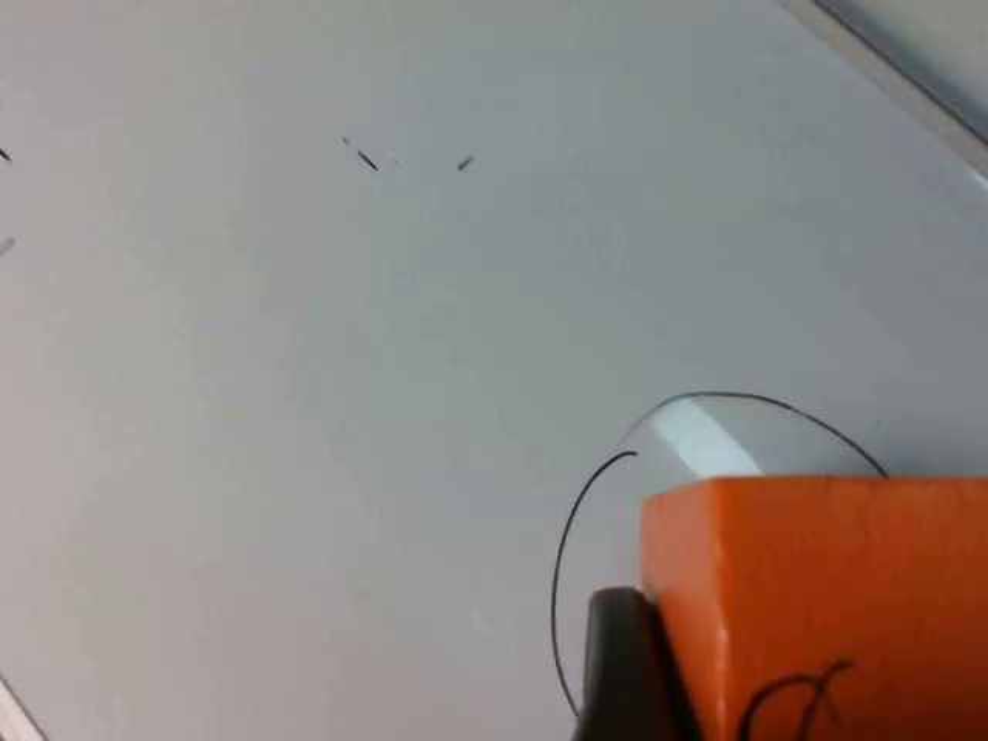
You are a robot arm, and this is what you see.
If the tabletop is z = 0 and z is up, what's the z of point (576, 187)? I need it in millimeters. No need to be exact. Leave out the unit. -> 0
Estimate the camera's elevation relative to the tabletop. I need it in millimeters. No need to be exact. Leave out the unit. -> 317
